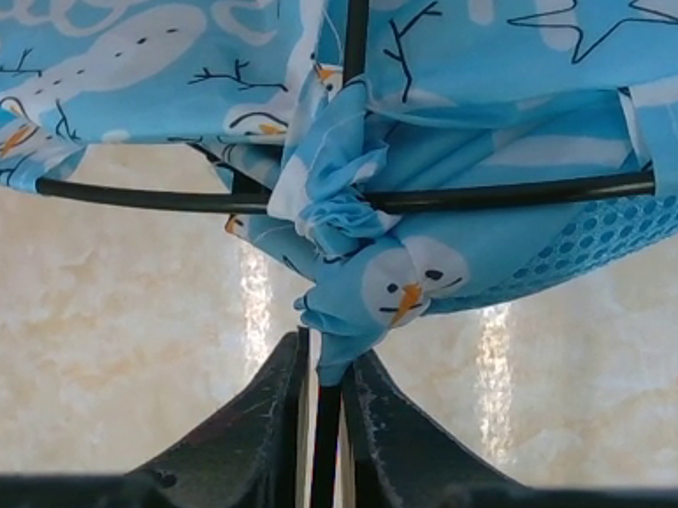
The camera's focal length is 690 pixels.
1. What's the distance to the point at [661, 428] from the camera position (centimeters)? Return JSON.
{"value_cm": 27.3}
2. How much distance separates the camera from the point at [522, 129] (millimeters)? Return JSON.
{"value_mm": 117}
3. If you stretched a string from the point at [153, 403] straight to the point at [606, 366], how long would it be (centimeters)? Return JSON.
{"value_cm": 22.5}
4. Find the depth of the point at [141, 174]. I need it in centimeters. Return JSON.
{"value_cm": 34.6}
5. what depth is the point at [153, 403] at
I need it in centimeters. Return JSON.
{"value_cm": 36.2}
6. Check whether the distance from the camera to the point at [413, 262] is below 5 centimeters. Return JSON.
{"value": false}
